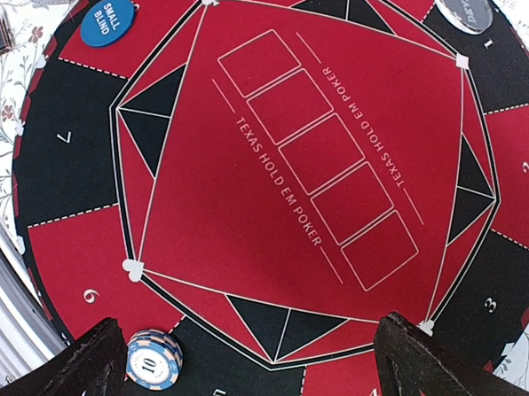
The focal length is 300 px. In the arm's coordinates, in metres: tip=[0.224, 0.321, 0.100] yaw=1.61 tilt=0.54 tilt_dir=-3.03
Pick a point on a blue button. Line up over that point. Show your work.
Blue button: pixel (109, 19)
Going straight down, the gripper lands at: (256, 278)
Gap right in the image ≈ -0.110 m
Gap up in the image ≈ 0.192 m
Image right, in the arm's axes = (cos(yaw), sin(yaw)) = (cos(1.61), sin(1.61)) = (-0.039, 0.999)
Image up, in the arm's axes = (-sin(yaw), cos(yaw)) = (-0.999, -0.039)
Move = gap right × image right + gap up × image up = -0.110 × (-0.039, 0.999) + 0.192 × (-0.999, -0.039) = (-0.188, -0.117) m
Target = tip + move = (0.224, 0.321) + (-0.188, -0.117) = (0.036, 0.204) m
Distance to move = √((-0.188)² + (-0.117)²) = 0.221 m
Lined up to begin with (within 0.02 m)? 0.221 ≥ 0.02, so no
